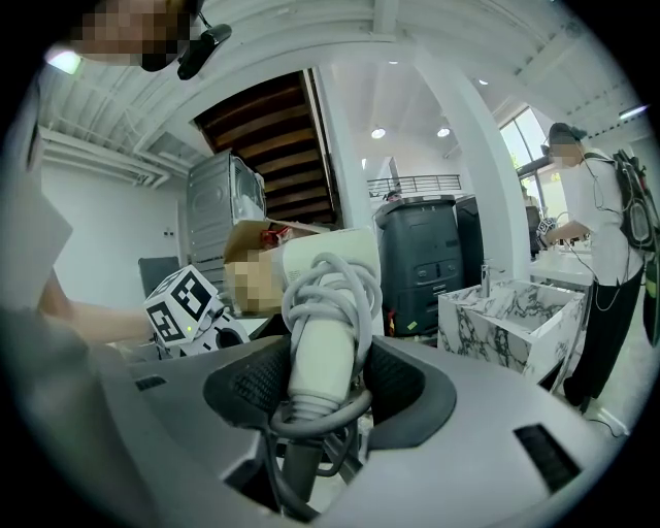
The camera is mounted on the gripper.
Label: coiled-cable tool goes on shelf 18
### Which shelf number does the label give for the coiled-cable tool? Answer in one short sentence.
The label says it goes on shelf 18.

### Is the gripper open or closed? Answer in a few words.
Closed around a pale object.

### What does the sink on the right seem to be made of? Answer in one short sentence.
It seems to be made of white marble with dark veins.

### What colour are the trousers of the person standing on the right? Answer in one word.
Black

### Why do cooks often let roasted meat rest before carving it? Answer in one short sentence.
Resting helps the meat keep its juices when it is cut.

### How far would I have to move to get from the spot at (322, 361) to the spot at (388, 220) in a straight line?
Approximately 1.05 m.

